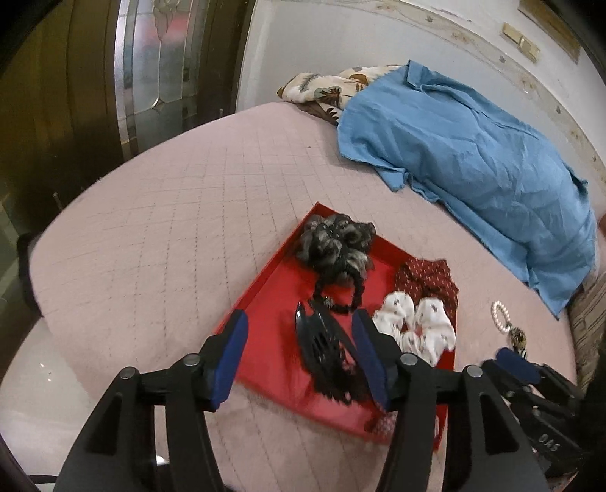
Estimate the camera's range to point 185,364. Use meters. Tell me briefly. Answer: Point 185,364 appears at a camera distance of 0.076 meters.
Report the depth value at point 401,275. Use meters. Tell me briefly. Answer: Seen from the camera, point 401,275 lies at a depth of 0.281 meters.
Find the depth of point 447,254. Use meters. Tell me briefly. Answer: Seen from the camera, point 447,254 lies at a depth of 0.385 meters.
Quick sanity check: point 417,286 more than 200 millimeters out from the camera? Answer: Yes
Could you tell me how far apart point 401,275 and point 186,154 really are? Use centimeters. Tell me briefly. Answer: Measured point to point, point 401,275 and point 186,154 are 43.1 centimeters apart.
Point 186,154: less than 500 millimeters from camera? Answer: Yes
